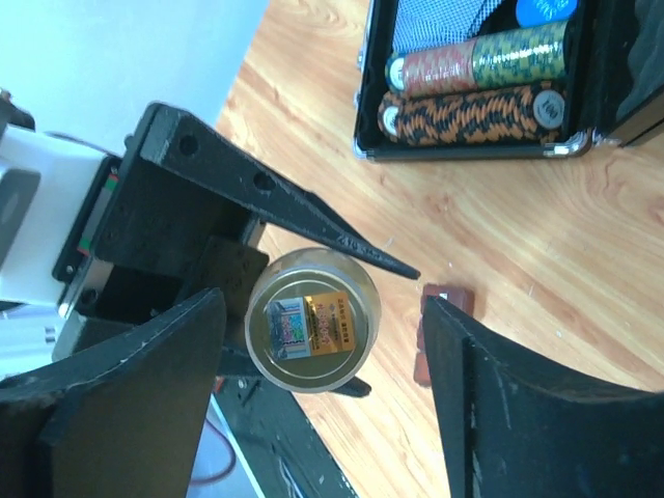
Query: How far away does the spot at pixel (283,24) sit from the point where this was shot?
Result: 592 mm
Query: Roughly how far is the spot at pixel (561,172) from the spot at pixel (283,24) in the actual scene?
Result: 427 mm
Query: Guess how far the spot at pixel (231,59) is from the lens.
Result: 698 mm
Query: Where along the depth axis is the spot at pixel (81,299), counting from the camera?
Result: 162 mm
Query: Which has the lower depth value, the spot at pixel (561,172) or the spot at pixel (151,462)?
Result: the spot at pixel (151,462)
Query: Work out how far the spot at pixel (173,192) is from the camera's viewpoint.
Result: 174 mm
